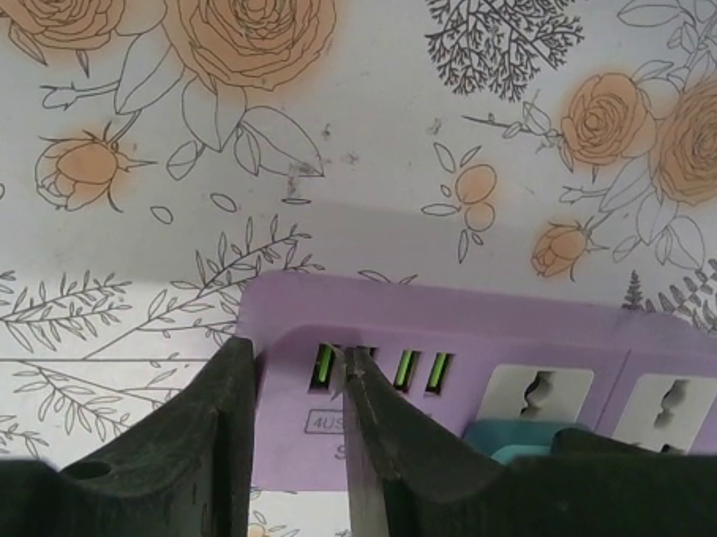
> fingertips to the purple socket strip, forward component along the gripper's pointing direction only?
0.7 cm
